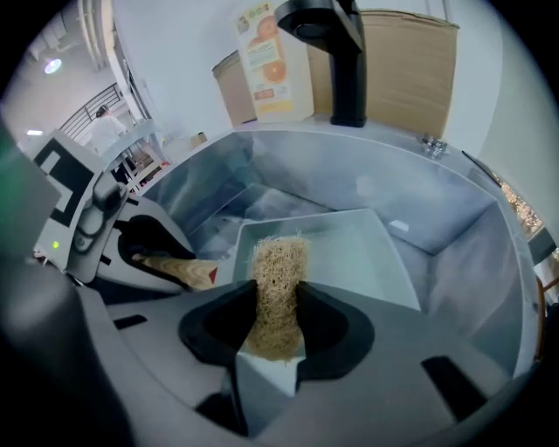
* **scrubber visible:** YES
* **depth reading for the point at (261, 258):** 10.2 centimeters
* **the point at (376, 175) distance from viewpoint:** 13.5 centimeters
